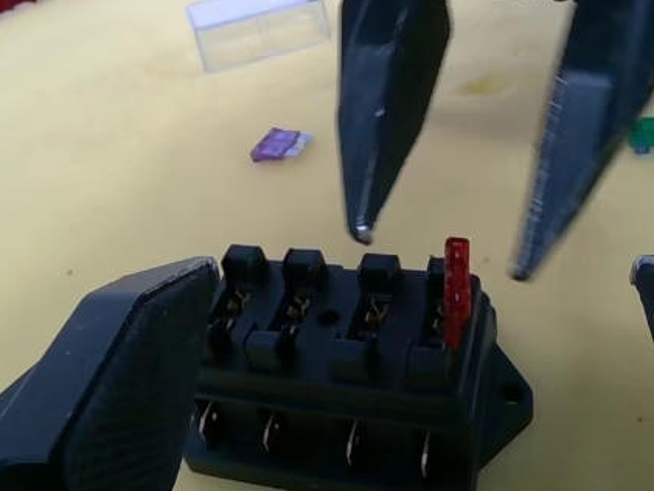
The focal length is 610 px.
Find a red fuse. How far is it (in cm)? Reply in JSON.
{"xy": [455, 246], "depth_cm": 12.8}
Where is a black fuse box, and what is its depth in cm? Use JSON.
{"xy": [334, 393], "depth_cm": 12.1}
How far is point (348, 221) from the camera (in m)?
0.118
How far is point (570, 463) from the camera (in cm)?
12.7
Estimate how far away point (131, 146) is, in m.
0.258
